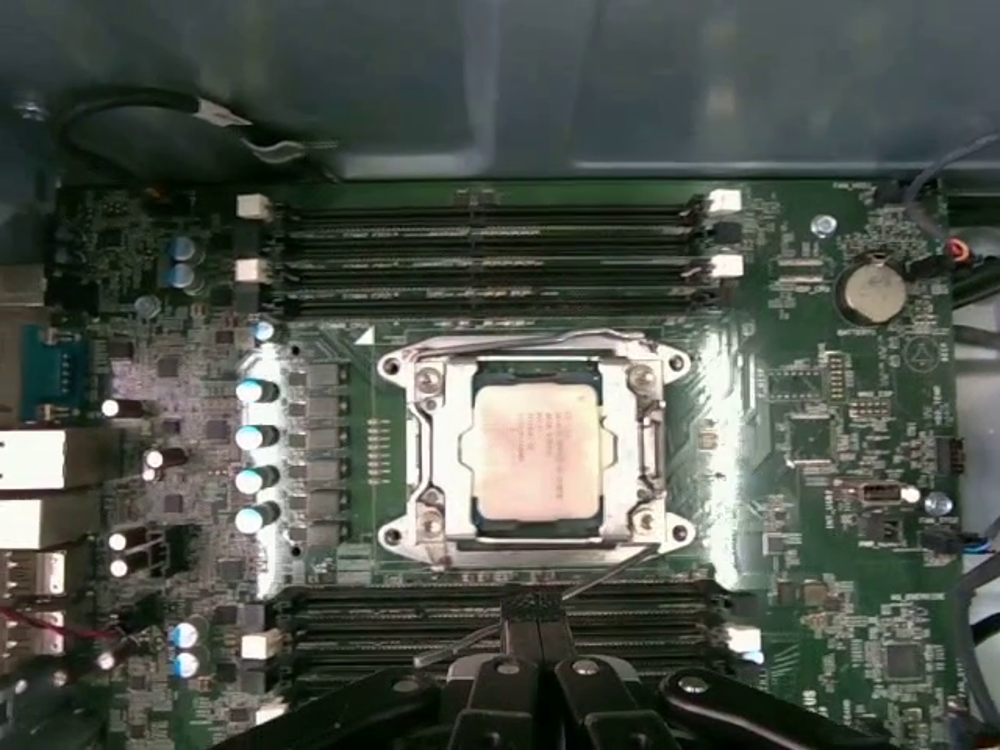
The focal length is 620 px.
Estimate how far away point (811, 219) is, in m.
0.21
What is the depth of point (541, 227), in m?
0.21
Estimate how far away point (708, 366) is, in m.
0.21
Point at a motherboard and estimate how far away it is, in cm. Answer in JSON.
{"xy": [394, 402], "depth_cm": 20.4}
